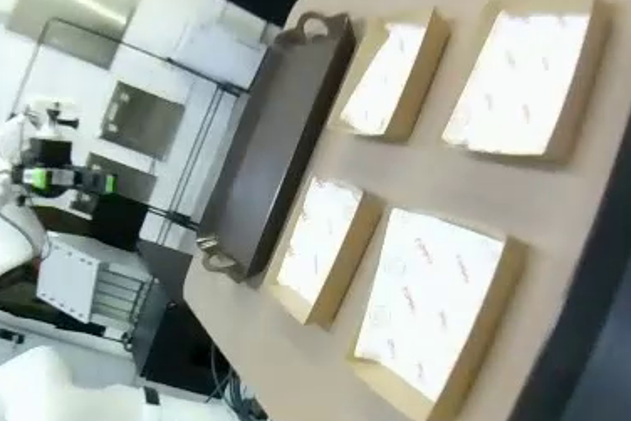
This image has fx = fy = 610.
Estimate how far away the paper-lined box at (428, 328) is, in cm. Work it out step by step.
Physical size ≈ 14.7 cm
Endpoints: (404, 413), (460, 224)
Apparent size = √((460 - 404)² + (413 - 224)²) = 197 px
Depth = focal length × physical size / apparent size = 610 × 14.7 / 197 = 45.5 cm
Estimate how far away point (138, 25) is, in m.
3.92
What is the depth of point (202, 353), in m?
1.76
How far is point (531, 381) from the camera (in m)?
0.33
